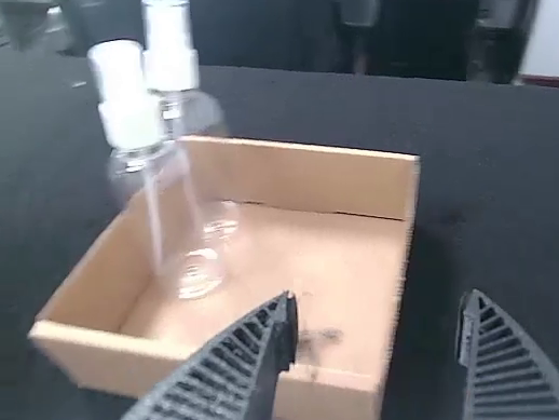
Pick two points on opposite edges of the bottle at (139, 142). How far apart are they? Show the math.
Real span ≈ 13.7 cm
Edge pixels: (107, 42), (190, 297)
Apparent span = √((190 − 107)² + (297 − 42)²) = 268 px
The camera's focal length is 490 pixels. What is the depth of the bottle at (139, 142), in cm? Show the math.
Depth = focal length × real span ÷ apparent span = 490 × 13.7 ÷ 268 = 25.0 cm
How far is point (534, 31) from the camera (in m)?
1.389
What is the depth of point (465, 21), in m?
1.244
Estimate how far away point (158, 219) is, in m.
0.253
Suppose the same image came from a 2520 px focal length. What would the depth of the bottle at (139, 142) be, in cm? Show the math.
Depth = focal length × real span ÷ apparent span = 2520 × 13.7 ÷ 268 = 128.8 cm
